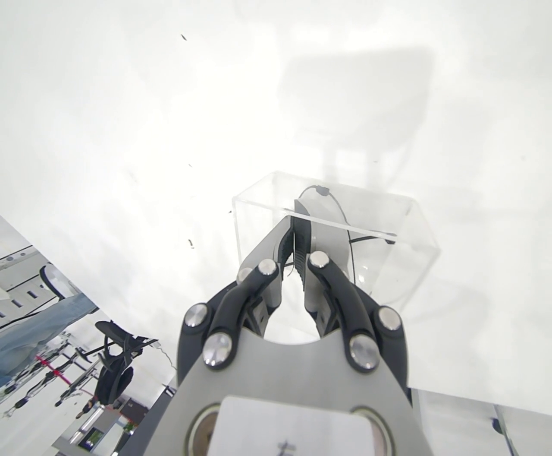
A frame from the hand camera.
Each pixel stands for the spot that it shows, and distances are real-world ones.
Straight-line distance, the spot at pixel (243, 372) to the spot at pixel (309, 12): 0.14 metres.
Looking through the camera, the spot at pixel (299, 356) is about 0.06 metres away.
The range from the camera to the spot at pixel (65, 318) is 1.68 metres.
